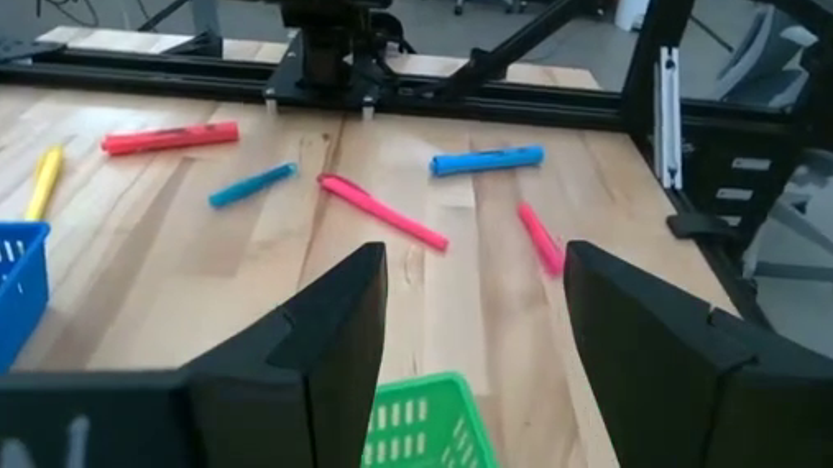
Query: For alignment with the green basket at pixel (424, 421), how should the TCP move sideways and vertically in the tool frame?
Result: Slide 14 millimetres left and 157 millimetres down.
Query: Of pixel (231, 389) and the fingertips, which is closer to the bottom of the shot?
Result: Pixel (231, 389) is nearer the bottom of the shot than the fingertips.
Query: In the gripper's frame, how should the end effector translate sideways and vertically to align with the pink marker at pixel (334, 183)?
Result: To center the pink marker at pixel (334, 183) on the tool axis, the gripper moves 99 millimetres left and 113 millimetres down.
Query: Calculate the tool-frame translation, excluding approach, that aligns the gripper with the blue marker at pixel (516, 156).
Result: Aligning the claw with the blue marker at pixel (516, 156) in the end effector's frame takes 74 millimetres right and 109 millimetres down.
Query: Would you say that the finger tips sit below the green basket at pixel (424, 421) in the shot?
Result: No.
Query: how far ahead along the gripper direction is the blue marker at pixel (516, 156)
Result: 418 millimetres ahead.
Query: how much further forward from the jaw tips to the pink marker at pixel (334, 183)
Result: Still 352 millimetres.
